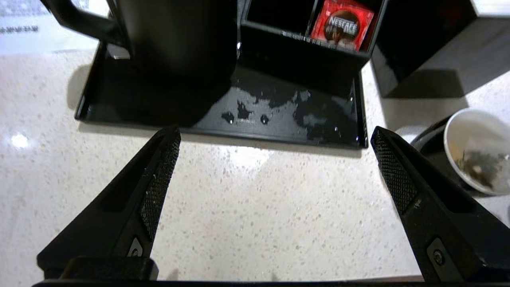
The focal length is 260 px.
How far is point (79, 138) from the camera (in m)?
0.30
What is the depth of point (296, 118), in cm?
34.4
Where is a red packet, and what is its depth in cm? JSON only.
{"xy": [344, 19], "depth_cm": 33.1}
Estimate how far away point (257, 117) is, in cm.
33.7
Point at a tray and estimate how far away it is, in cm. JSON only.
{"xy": [259, 107], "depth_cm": 34.3}
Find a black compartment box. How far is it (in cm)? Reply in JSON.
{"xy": [303, 60], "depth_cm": 34.1}
